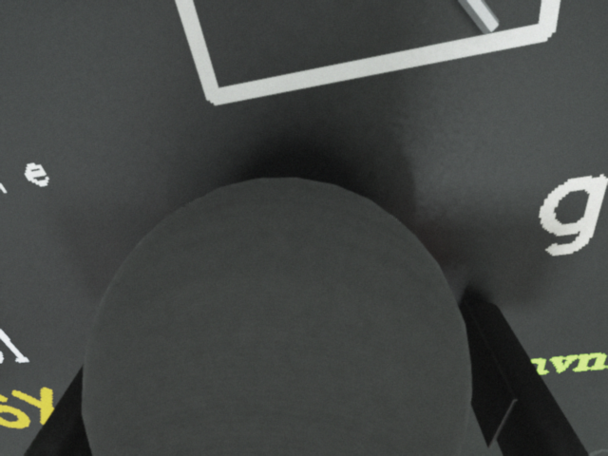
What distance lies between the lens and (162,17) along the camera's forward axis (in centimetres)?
7.6

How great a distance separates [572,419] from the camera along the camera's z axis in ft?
0.487

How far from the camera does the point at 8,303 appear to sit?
0.401ft

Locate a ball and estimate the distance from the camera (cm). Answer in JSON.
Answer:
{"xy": [277, 333], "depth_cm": 4.2}

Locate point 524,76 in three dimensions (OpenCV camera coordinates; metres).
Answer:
(0.050, -0.034, 0.080)

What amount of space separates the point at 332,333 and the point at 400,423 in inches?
0.54

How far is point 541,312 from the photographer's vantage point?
11.7 cm

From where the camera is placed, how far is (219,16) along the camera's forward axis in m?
0.076

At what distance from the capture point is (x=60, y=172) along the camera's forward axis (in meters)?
0.096

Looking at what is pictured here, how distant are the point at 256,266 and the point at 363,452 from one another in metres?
0.025

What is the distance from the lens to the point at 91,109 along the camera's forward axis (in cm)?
8.7

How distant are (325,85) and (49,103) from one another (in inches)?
2.65

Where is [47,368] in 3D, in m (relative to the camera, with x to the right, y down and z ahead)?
(-0.102, 0.056, 0.140)

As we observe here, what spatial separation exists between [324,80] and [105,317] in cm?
6.5

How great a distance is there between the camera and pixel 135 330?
4.7cm
